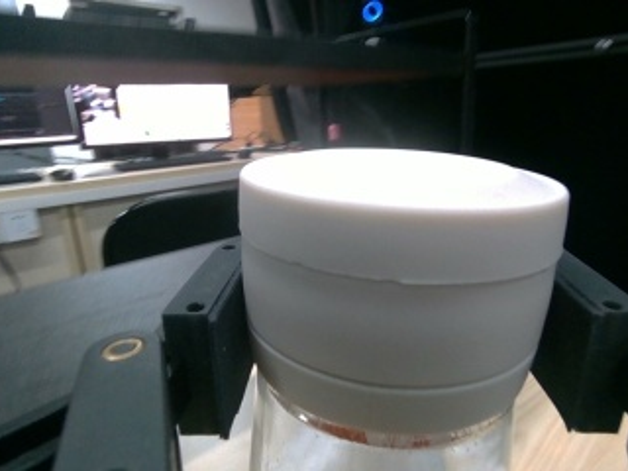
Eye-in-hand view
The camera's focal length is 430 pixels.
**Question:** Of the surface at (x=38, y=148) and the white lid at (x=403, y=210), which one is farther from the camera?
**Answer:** The surface at (x=38, y=148) is further away.

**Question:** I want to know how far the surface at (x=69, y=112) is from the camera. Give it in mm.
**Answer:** Maybe 1603 millimeters.

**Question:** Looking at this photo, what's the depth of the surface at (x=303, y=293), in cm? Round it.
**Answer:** About 6 centimeters.

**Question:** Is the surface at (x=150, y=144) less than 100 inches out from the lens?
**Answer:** yes

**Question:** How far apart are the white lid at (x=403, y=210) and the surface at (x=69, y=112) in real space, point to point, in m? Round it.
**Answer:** That's roughly 1.84 meters.

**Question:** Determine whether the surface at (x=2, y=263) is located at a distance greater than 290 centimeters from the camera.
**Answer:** no

